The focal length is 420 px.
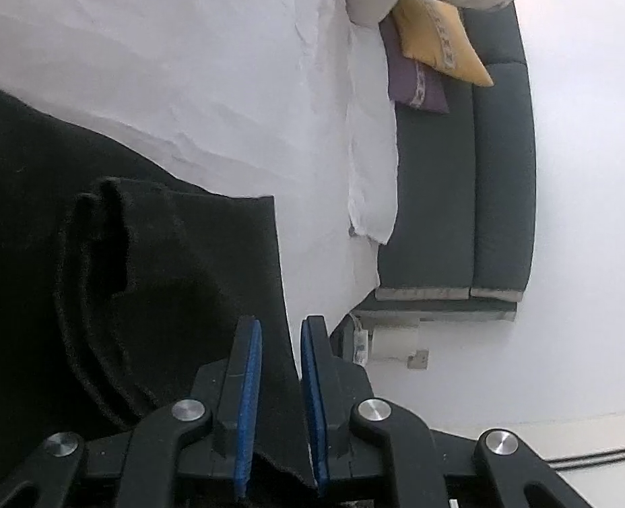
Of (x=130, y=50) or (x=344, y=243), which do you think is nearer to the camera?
(x=130, y=50)

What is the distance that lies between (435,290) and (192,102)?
1.492m

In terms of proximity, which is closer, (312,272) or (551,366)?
(312,272)

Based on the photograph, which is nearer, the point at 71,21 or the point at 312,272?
the point at 71,21

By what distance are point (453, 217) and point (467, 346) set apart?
57.2 centimetres

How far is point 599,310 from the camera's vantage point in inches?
61.70

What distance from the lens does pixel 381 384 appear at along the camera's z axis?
5.885 ft

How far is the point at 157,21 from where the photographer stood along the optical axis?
0.676ft

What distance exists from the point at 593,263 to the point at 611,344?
1.320 ft

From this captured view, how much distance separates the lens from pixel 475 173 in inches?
63.52

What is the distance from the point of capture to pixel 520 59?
1.600 metres

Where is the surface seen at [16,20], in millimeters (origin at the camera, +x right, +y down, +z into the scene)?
(-112, -88, 110)

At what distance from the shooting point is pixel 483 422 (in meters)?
1.688

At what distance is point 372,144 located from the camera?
1239 mm

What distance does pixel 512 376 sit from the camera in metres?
1.662

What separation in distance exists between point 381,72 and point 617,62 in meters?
1.389

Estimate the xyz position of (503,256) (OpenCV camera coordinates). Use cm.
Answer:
(78.1, 1.8, 157.8)

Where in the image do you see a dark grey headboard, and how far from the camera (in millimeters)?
[501,168], 1594 millimeters
